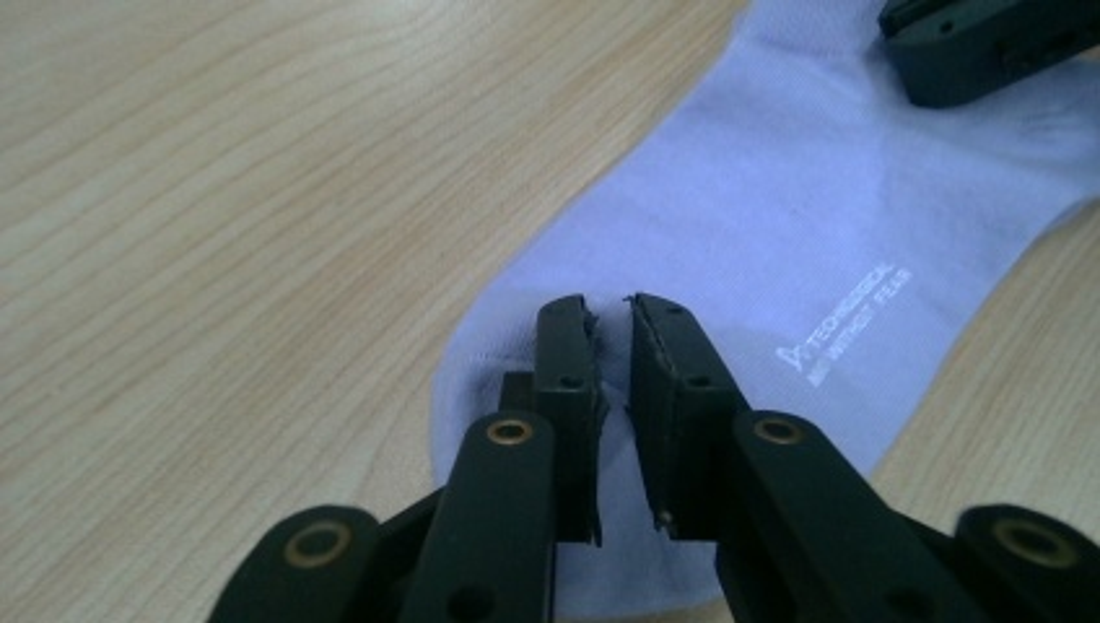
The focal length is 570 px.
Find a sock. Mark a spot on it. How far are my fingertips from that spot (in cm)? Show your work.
Where the fingertips would meet: pixel (598, 349), depth ~ 11.4 cm
Sock: pixel (826, 214), depth ~ 12.6 cm
Ahead = object depth - fingertip depth = 12.6 - 11.4 = 1.2 cm
Right of the fingertips ~ 5.2 cm
Down from the fingertips ~ -2.9 cm
Total distance = sqrt(ahead**2 + right**2 + down**2) = sqrt(1.2**2 + 5.2**2 + (-2.9)**2) = 6.1 cm
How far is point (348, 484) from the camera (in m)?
0.112
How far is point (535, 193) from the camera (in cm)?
13.9
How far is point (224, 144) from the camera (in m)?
0.142
